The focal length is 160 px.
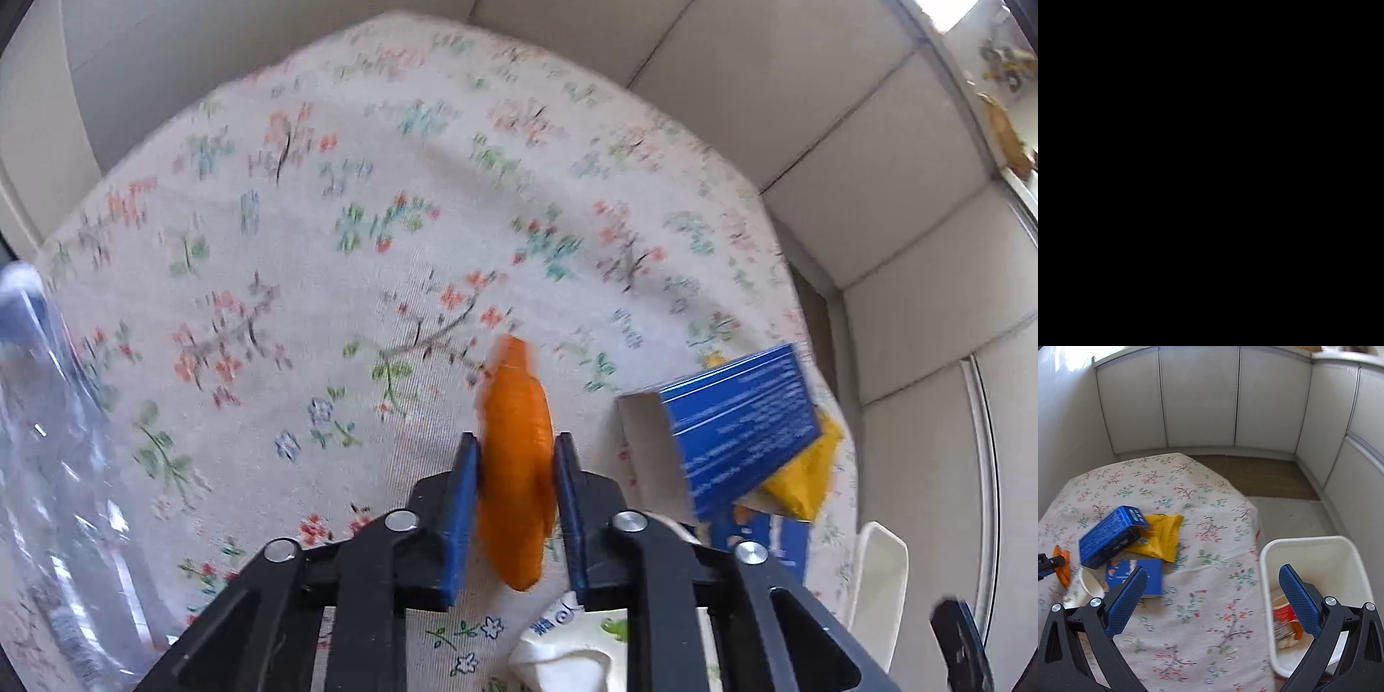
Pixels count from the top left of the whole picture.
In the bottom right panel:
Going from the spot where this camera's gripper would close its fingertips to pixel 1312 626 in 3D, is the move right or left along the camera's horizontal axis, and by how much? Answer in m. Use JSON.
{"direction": "right", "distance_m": 0.046}

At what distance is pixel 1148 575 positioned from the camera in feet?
0.662

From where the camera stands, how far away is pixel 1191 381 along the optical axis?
1.997 ft

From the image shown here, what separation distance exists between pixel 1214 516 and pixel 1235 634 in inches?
7.80

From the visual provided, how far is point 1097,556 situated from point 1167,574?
11.7cm

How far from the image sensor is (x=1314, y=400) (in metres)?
0.556

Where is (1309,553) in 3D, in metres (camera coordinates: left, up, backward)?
(-0.191, -0.066, -0.273)

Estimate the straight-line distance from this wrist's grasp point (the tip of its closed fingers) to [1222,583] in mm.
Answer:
99

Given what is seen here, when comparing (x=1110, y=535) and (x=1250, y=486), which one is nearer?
(x=1110, y=535)

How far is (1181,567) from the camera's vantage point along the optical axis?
0.751 ft

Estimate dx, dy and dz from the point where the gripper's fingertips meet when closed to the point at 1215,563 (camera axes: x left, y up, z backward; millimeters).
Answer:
(-4, -26, -104)

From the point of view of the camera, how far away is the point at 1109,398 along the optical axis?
621mm

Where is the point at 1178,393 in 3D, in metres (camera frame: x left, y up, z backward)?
(0.170, 0.650, -0.661)

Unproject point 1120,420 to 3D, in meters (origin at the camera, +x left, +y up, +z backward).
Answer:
(0.546, 0.592, -0.741)

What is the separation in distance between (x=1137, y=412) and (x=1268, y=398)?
717 mm

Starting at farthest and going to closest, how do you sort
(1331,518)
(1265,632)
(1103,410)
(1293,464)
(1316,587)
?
(1293,464) → (1103,410) → (1331,518) → (1316,587) → (1265,632)

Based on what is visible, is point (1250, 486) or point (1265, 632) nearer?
point (1265, 632)

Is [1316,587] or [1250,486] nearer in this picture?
[1316,587]

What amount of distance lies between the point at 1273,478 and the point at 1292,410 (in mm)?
425

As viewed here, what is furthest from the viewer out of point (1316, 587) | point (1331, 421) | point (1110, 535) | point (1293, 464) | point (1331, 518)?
point (1293, 464)

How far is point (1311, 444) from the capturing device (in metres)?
0.692

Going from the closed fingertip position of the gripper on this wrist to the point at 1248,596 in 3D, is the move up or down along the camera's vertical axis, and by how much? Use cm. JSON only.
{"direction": "down", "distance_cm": 6.5}

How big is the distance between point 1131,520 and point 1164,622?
155mm

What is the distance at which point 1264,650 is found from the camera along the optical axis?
146 millimetres

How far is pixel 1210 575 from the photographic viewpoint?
0.723ft

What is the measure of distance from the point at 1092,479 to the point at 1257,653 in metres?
0.555

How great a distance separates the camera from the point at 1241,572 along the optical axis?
224 mm
